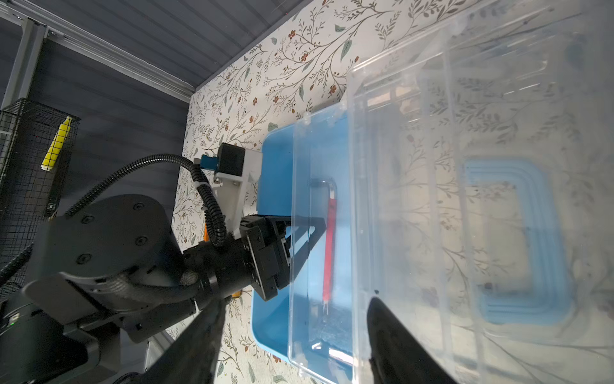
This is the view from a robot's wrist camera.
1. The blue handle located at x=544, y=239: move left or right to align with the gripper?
left
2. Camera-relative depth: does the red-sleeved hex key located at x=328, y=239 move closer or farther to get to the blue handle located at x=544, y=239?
closer
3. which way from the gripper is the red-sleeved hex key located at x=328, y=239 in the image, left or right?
right
